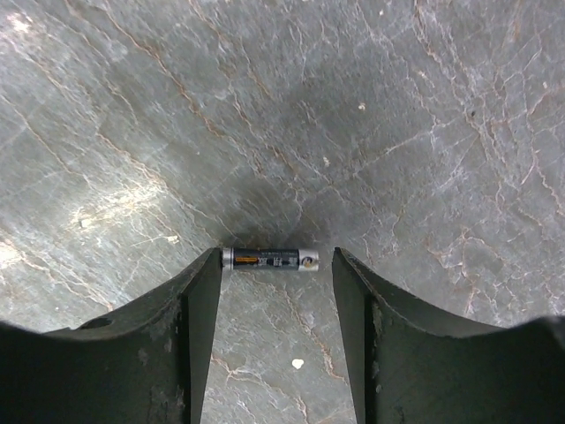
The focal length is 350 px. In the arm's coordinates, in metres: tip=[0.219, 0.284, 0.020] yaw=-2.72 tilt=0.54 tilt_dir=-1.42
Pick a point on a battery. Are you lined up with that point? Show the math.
Battery: pixel (285, 260)
Going straight down, the gripper lands at: (275, 254)
Gap right in the picture ~ 0.004 m
Gap up in the picture ~ -0.003 m
Picture right, in the arm's axes = (cos(yaw), sin(yaw)) = (cos(-2.72), sin(-2.72)) = (-0.912, -0.409)
Picture up, in the arm's axes = (-sin(yaw), cos(yaw)) = (0.409, -0.912)
Move = gap right * picture right + gap up * picture up = 0.004 * (-0.912, -0.409) + (-0.003) * (0.409, -0.912) = (-0.005, 0.001) m
Goal = tip + move = (0.219, 0.284) + (-0.005, 0.001) = (0.214, 0.285) m
Length of the move = sqrt((-0.005)**2 + 0.001**2) = 0.005 m
Lined up (within 0.02 m)? 0.005 < 0.02, so yes
